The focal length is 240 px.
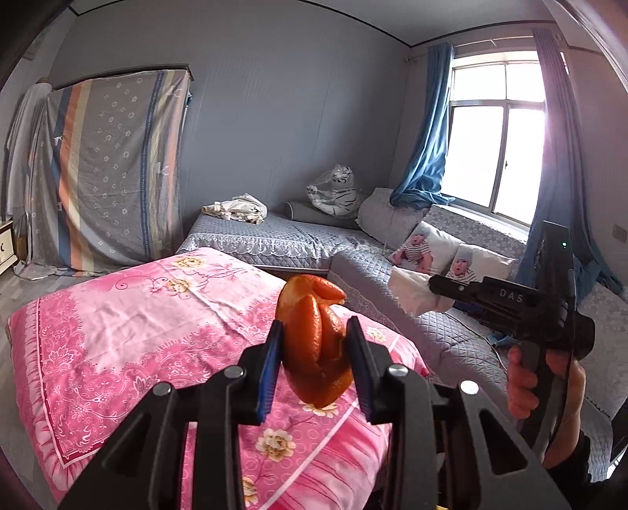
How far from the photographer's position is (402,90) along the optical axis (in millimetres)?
2221

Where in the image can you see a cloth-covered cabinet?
(114,177)

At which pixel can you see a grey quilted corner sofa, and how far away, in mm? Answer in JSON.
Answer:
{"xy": [353, 255], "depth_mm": 1502}

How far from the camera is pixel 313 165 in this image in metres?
2.30

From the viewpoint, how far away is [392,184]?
257.7 centimetres

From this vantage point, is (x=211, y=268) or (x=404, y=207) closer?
(x=211, y=268)

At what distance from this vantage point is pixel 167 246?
1.64 metres

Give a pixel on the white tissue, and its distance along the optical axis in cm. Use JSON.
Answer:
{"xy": [412, 290], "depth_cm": 22.8}

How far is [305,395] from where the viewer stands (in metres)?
0.10

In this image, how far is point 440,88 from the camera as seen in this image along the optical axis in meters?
1.55

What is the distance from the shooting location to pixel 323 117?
2125 millimetres

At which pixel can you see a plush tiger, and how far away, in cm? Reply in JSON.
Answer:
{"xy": [338, 192], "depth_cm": 225.7}

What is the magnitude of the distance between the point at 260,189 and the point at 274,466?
2.28 meters

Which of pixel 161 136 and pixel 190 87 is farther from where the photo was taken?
pixel 190 87

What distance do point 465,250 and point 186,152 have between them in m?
2.35

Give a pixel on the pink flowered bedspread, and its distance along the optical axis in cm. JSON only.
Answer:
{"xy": [118, 334], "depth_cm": 33.5}

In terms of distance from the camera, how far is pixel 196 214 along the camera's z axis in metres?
2.06

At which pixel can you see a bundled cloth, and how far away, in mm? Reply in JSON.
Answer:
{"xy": [236, 208], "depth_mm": 1750}

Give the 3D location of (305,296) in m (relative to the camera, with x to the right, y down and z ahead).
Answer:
(-0.004, 0.015, 0.121)

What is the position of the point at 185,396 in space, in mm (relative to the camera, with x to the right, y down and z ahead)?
(-44, 44, 65)

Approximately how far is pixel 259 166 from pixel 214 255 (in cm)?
165.5

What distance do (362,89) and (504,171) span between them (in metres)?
1.71

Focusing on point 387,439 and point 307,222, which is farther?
point 307,222
